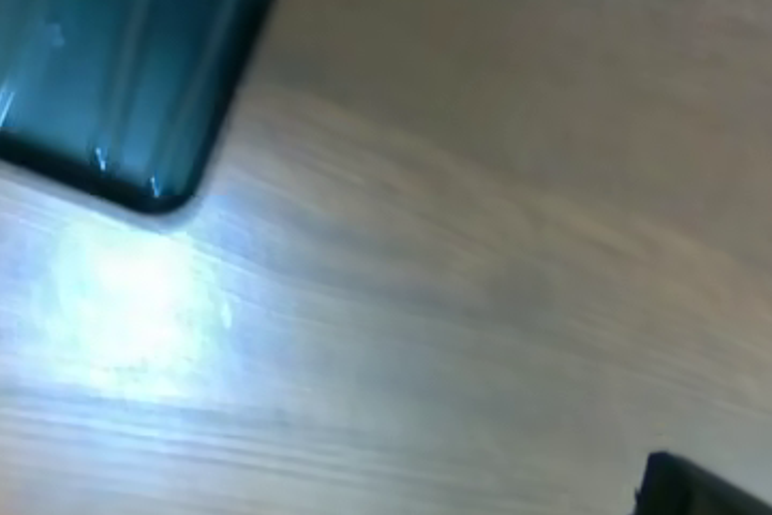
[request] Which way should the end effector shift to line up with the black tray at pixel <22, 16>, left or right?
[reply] Going by the photo, left.
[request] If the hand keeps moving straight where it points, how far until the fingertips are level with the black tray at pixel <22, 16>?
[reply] 262mm.
